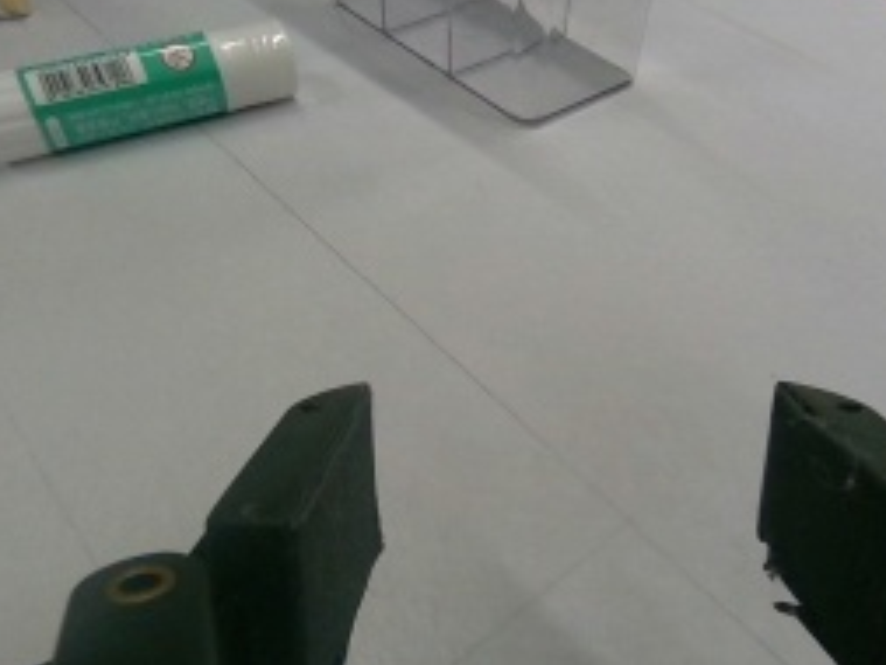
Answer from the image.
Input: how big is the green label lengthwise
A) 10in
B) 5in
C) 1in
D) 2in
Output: D
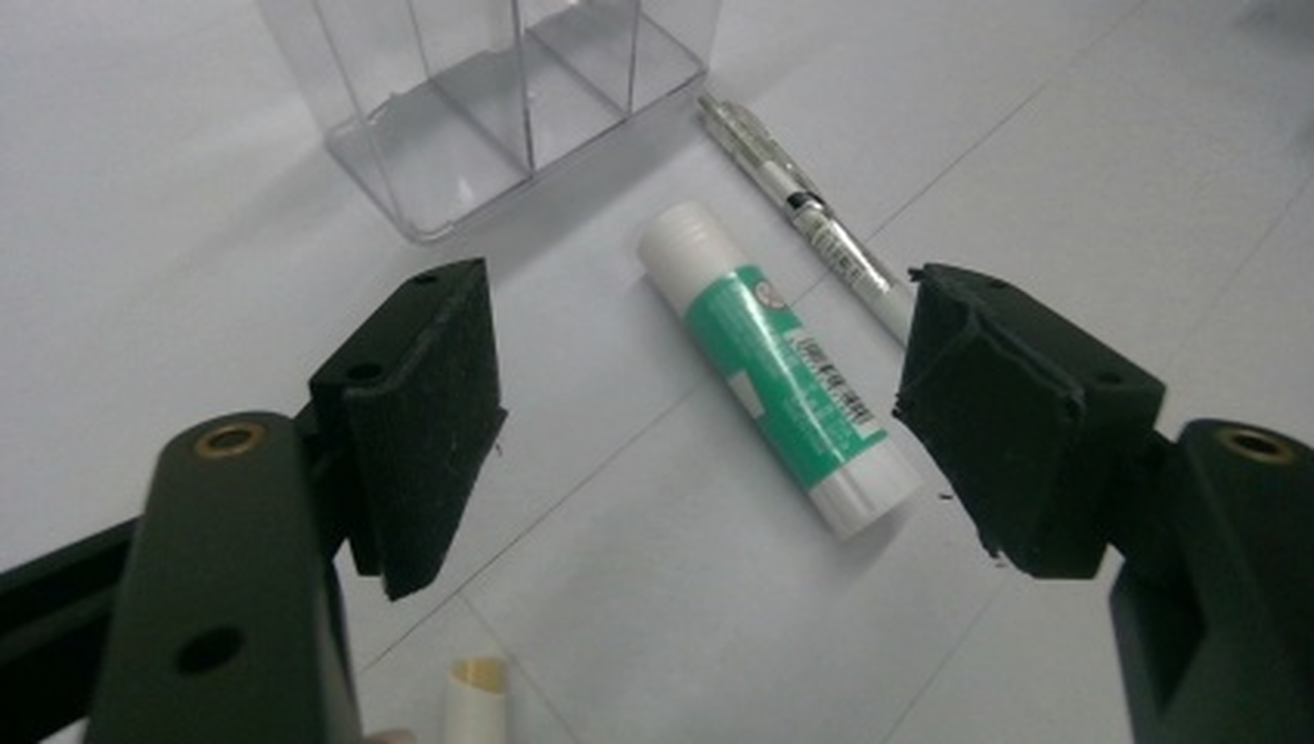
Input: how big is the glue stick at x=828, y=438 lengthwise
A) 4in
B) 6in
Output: A
